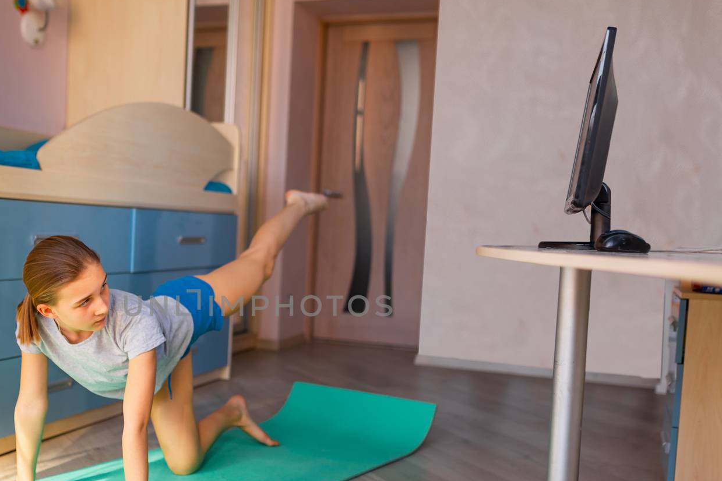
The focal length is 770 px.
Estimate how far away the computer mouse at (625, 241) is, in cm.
137.6
